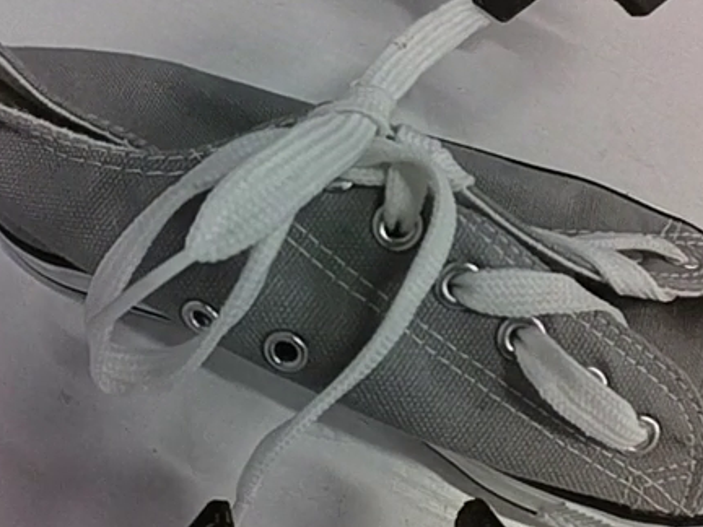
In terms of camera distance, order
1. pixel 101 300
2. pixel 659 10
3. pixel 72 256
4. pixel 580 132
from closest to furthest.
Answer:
pixel 101 300 < pixel 72 256 < pixel 580 132 < pixel 659 10

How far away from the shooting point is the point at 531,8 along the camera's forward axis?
0.196m

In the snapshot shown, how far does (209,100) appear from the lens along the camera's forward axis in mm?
130

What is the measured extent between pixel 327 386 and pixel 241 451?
0.155ft

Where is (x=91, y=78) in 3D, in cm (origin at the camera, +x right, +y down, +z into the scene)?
(-6.4, -4.5, 12.2)

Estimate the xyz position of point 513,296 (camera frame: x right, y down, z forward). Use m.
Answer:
(0.030, 0.006, 0.100)

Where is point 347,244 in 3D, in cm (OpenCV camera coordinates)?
(-0.1, -0.3, 10.3)

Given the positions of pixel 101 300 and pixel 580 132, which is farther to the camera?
pixel 580 132

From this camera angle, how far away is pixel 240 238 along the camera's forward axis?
0.254 ft

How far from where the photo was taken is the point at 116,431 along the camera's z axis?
13.2cm

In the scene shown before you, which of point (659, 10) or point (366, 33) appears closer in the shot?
point (366, 33)

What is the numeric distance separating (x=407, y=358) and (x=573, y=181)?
71 mm

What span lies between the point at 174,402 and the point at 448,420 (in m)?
0.073

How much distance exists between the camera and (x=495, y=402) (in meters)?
0.103

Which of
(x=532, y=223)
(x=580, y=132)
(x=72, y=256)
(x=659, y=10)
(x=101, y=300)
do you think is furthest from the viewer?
(x=659, y=10)

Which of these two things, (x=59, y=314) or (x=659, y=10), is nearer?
(x=59, y=314)

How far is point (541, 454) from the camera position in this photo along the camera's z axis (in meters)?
0.101

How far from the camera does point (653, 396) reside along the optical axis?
0.320 feet

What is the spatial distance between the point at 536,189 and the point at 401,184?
1.97 inches

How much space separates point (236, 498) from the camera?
12.8cm

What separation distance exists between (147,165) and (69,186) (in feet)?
0.055

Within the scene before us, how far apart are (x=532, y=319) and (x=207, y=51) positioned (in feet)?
0.461

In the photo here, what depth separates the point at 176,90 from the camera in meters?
0.129
